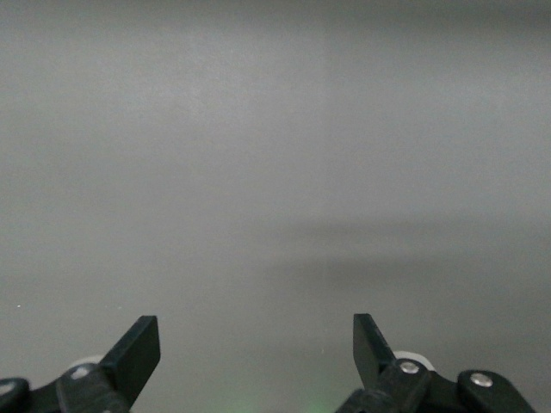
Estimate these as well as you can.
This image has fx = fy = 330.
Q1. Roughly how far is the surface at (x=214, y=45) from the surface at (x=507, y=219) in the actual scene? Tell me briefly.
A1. Straight line: 580 mm.

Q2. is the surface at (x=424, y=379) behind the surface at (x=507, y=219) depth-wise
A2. no

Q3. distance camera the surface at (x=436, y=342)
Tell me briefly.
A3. It's about 631 mm away.

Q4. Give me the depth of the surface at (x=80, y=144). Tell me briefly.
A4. Looks like 555 mm.

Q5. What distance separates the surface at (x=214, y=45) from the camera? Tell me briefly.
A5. 525 mm or so.

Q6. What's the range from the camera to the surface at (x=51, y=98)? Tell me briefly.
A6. 541 mm.

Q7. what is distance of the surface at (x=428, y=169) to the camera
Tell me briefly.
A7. Looks like 566 mm.

